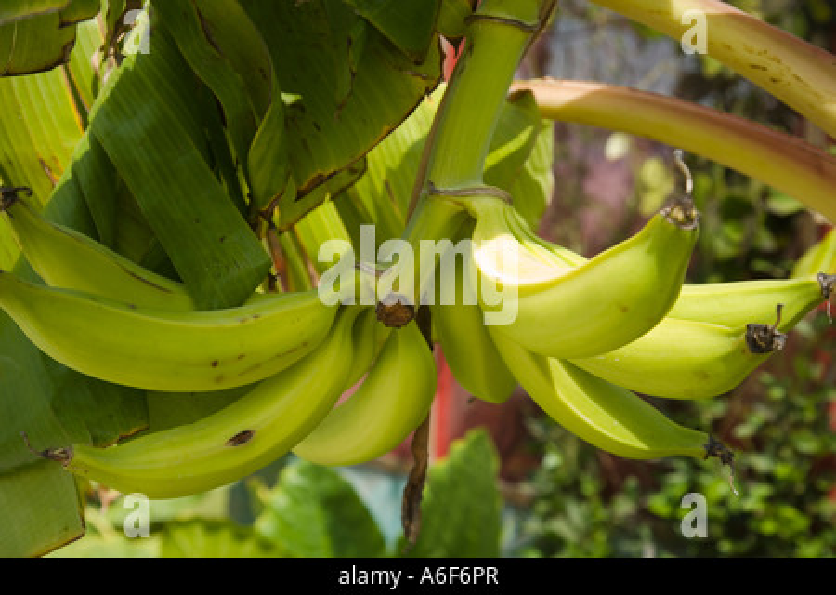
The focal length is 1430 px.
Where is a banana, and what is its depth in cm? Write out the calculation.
Pixel: (223, 432)
Edge pixels: (82, 476), (350, 369)
Size in pixels = √((350 − 82)² + (476 − 369)²) = 289 px
Real size ≈ 21.0 cm
Depth = focal length × real size / size in pixels = 1430 × 21.0 / 289 = 103.9 cm
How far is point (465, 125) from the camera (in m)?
1.101
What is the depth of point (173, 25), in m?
1.112
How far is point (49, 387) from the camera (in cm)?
110.7
